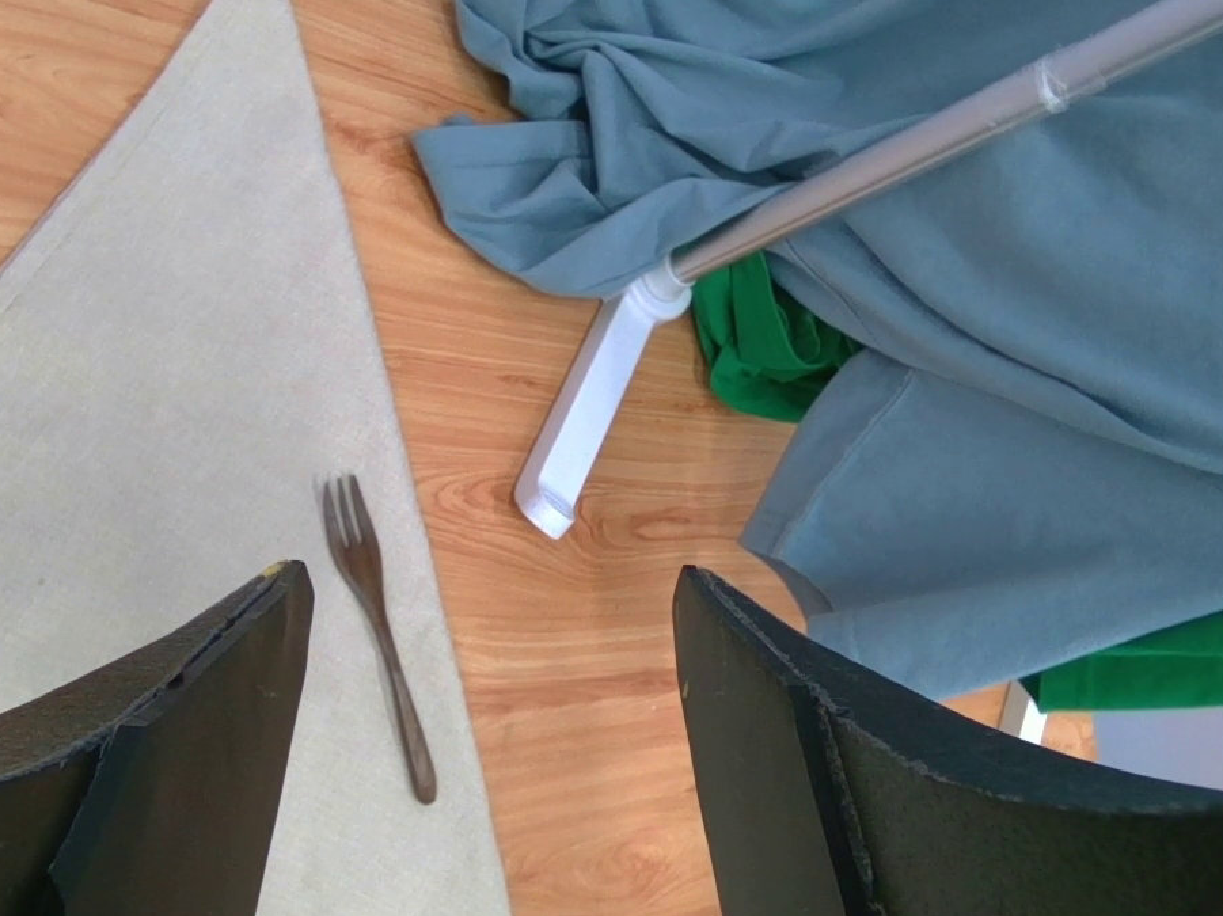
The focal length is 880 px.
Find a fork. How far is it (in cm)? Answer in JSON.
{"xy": [353, 543], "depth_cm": 43.7}
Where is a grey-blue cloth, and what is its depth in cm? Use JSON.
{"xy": [1064, 475], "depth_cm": 38.3}
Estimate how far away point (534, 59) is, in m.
0.520
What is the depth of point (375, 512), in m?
0.446
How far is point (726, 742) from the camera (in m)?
0.114
